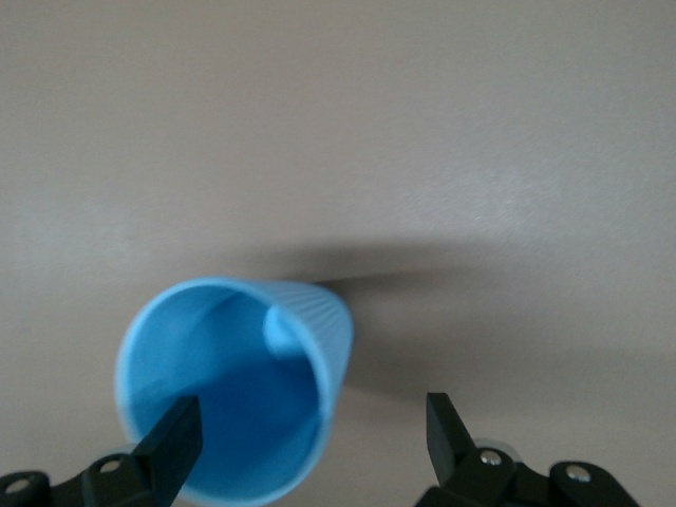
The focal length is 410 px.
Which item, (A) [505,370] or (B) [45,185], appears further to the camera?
(B) [45,185]

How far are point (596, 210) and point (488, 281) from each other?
66mm

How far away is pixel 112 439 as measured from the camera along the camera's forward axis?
0.942 ft

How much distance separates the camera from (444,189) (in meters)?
0.228

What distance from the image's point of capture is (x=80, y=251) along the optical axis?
28.5 cm

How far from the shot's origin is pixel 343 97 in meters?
0.238

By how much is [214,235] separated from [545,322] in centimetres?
20.2

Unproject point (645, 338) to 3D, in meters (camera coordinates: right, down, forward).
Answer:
(0.159, 0.043, 0.210)

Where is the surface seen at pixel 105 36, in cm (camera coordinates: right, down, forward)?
(-15.8, -14.7, 27.2)

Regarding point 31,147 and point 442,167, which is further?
point 31,147

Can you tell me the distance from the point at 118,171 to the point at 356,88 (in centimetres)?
16.9

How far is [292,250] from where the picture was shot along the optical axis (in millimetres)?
250

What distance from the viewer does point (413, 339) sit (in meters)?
0.237

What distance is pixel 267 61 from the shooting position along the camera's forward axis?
248mm

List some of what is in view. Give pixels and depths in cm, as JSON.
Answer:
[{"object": "cup", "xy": [238, 380], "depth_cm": 21.4}]

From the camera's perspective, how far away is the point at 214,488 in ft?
0.486

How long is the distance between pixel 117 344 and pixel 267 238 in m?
0.135

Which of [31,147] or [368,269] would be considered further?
[31,147]
